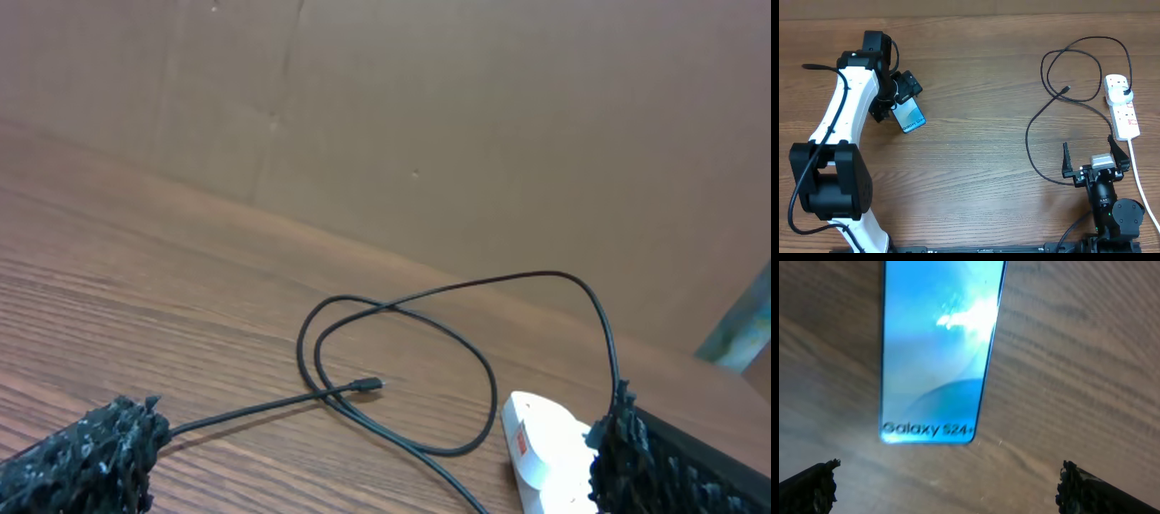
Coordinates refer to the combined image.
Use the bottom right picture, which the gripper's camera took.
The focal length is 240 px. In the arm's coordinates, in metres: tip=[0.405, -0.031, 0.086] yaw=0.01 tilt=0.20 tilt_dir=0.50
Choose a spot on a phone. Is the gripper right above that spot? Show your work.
Phone: at (937, 347)
Spot straight below the gripper: (927, 397)
Error right in the image ≈ 0.007 m
Error up in the image ≈ 0.036 m
Image right, in the arm's axes = (cos(yaw), sin(yaw)) = (cos(0.01), sin(0.01)) = (1.000, 0.010)
Image up, in the arm's axes = (-sin(yaw), cos(yaw)) = (-0.010, 1.000)
Move = error right × image right + error up × image up = 0.007 × (1.000, 0.010) + 0.036 × (-0.010, 1.000) = (0.007, 0.036) m
New position = tip + move = (0.405, -0.031) + (0.007, 0.036) = (0.412, 0.005) m
Distance to move = √(0.007² + 0.036²) = 0.037 m
Lined up (within 0.02 m)? 0.037 ≥ 0.02, so no
